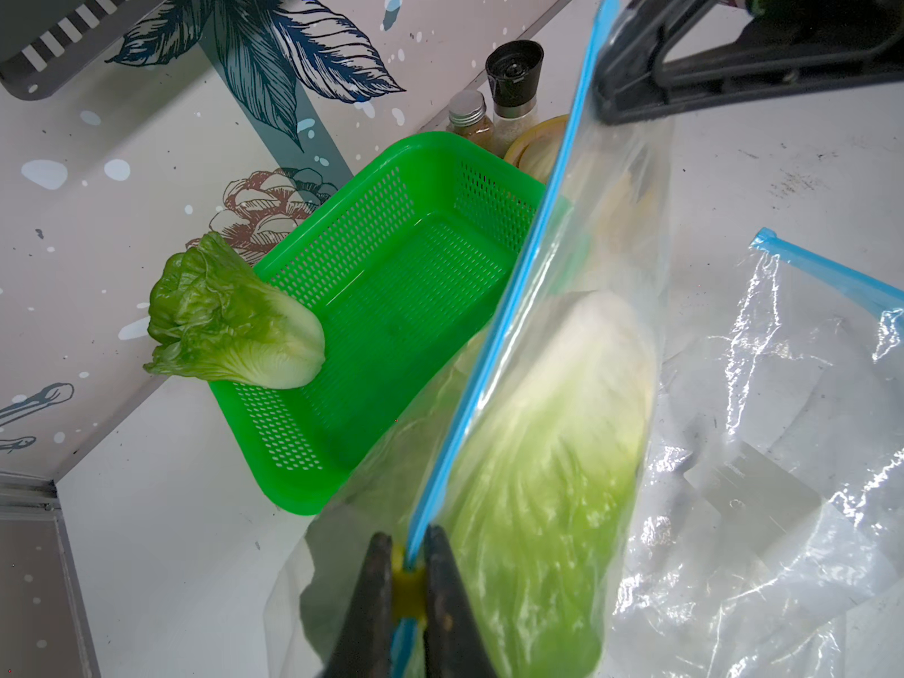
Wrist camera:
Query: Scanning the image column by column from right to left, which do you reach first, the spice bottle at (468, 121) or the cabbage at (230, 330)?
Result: the spice bottle
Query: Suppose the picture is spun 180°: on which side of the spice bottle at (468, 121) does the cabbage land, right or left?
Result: right
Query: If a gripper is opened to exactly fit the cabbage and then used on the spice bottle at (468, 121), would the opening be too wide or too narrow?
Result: too wide
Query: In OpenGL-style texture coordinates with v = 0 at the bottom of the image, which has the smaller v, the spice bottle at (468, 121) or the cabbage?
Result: the cabbage
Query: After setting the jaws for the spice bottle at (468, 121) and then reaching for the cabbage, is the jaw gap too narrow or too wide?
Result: too narrow
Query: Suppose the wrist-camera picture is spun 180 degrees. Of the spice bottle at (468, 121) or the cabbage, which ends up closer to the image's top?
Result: the cabbage
